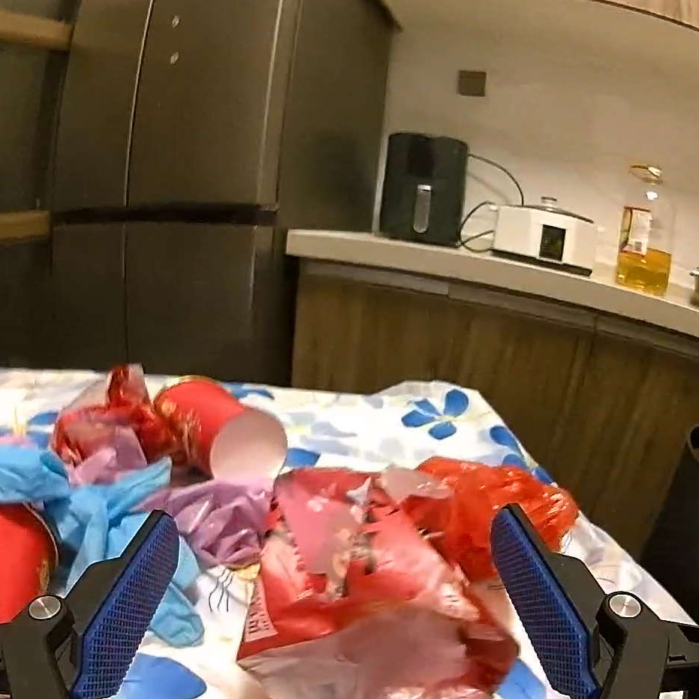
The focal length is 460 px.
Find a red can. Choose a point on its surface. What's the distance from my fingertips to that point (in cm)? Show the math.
Where the fingertips would meet: pixel (334, 514), depth ~ 13.1 cm
Red can: pixel (238, 444), depth ~ 26.1 cm
Ahead = object depth - fingertip depth = 26.1 - 13.1 = 13.0 cm
Right of the fingertips ~ -5.6 cm
Down from the fingertips ~ -0.6 cm
Distance = sqrt(ahead**2 + right**2 + down**2) = sqrt(13.0**2 + (-5.6)**2 + (-0.6)**2) = 14.2 cm
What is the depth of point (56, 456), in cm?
18.2
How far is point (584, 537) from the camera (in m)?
0.289
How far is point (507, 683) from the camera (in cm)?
17.6
